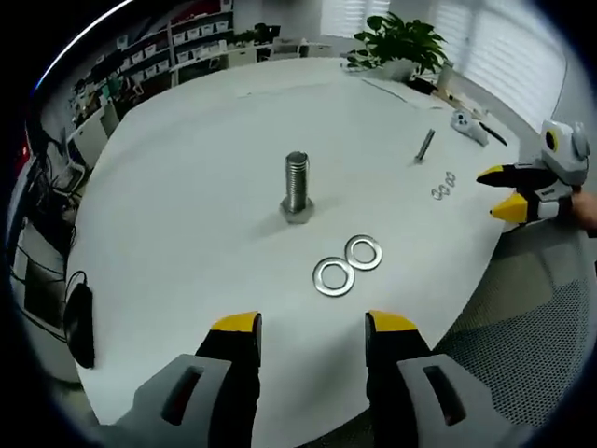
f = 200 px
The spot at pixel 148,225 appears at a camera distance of 18.5cm.
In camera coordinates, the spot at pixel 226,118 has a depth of 32.9cm.
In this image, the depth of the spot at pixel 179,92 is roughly 50.5cm.
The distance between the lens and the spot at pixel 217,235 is 18.4cm.
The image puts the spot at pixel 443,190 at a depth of 24.0cm.
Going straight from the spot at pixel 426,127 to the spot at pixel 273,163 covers 37.3cm.
